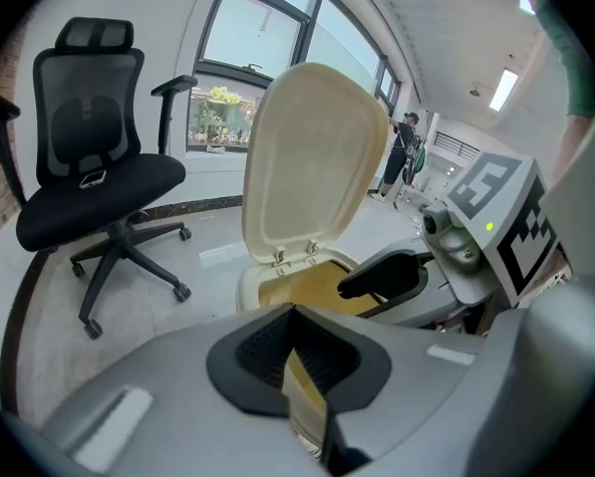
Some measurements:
nearest to cam (the spot at pixel 375,190|the spot at pixel 244,301)	The spot at pixel 244,301
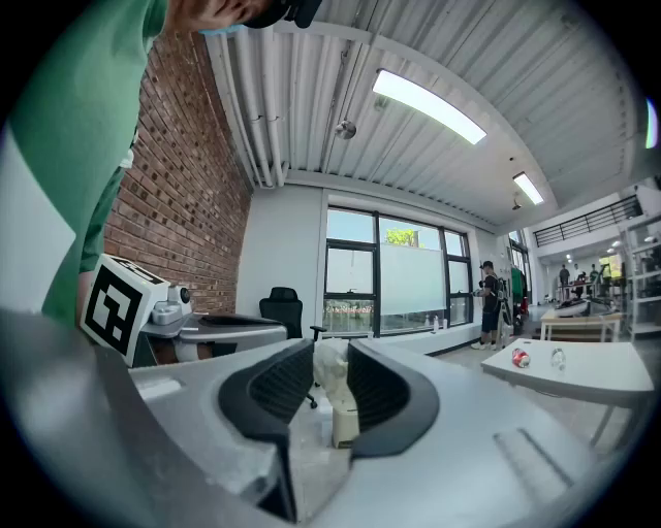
nearest to cam (the spot at pixel 394,287|the spot at pixel 313,287)	The spot at pixel 313,287
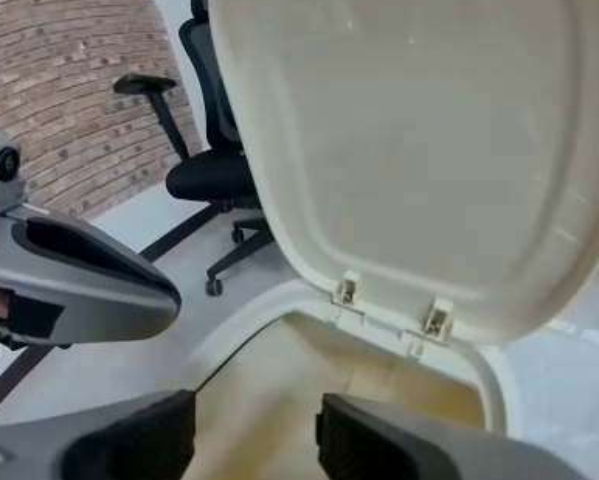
nearest to cam (the spot at pixel 58,280|the spot at pixel 114,184)	The spot at pixel 58,280
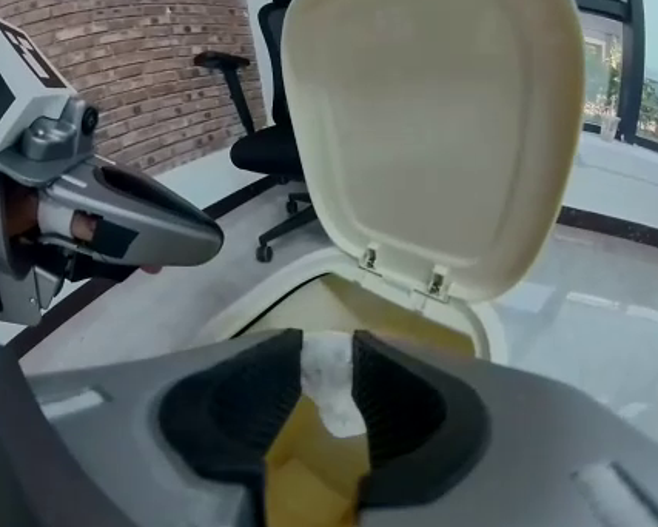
nearest to cam (the spot at pixel 332,262|the spot at pixel 450,333)	The spot at pixel 450,333
